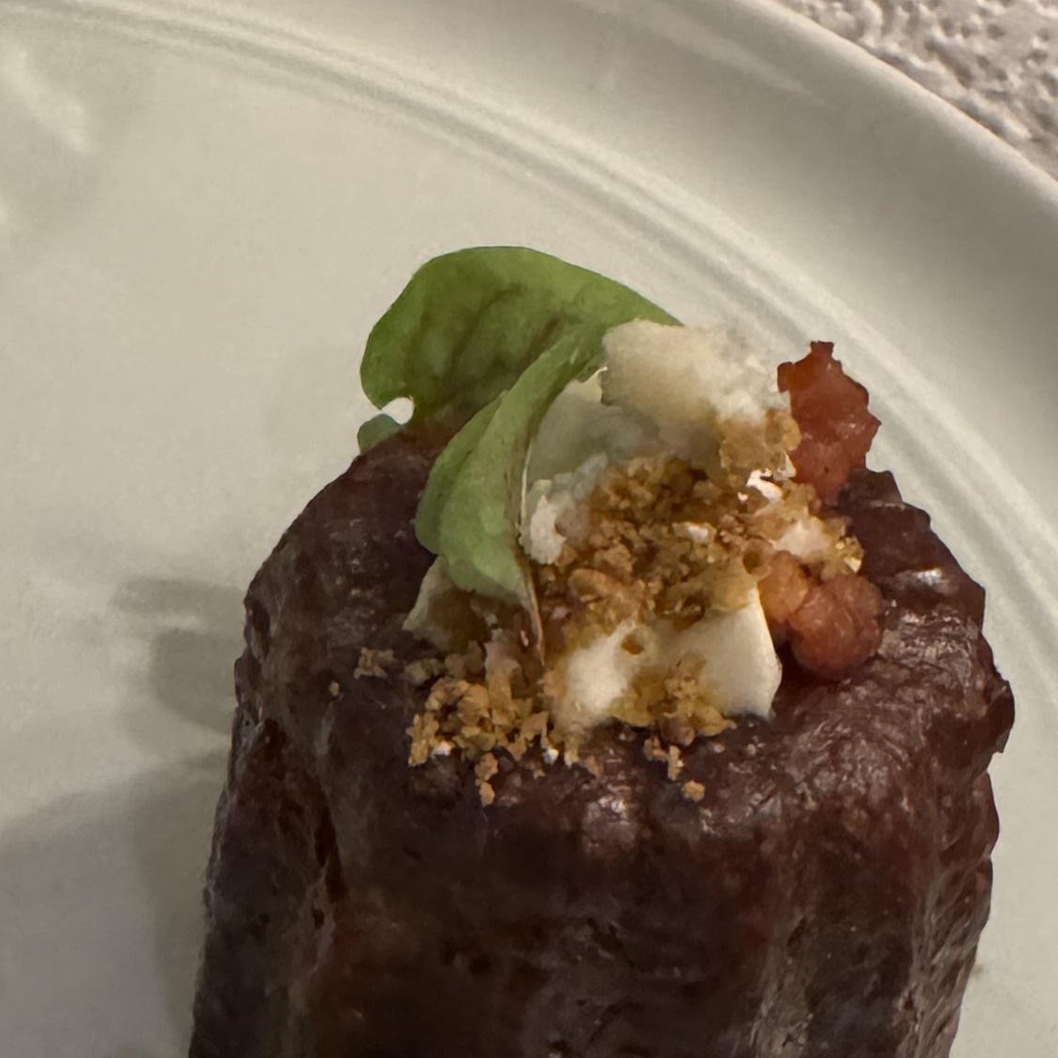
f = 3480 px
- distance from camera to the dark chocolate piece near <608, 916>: 237 millimetres
